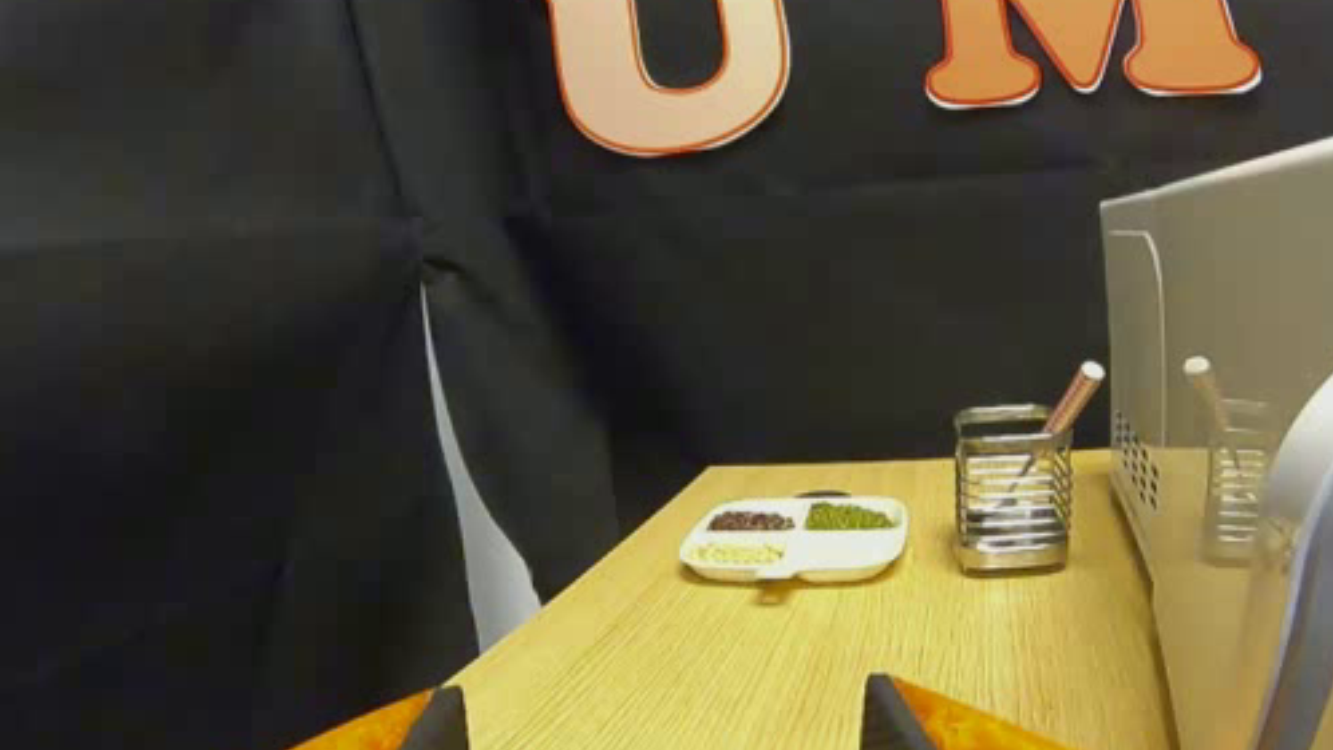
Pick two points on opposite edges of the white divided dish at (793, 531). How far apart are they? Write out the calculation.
True size ≈ 17.0 cm
Edge pixels: (683, 539), (906, 539)
Size in pixels = 906 - 683 = 223 px
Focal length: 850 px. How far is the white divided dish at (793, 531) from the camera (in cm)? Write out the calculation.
Depth = focal length * true size / size in pixels = 850 * 17.0 / 223 = 64.8 cm
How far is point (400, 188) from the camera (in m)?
1.047
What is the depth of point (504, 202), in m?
1.051
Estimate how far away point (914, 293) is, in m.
0.845
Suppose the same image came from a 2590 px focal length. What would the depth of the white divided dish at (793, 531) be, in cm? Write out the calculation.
Depth = focal length * true size / size in pixels = 2590 * 17.0 / 223 = 197.4 cm
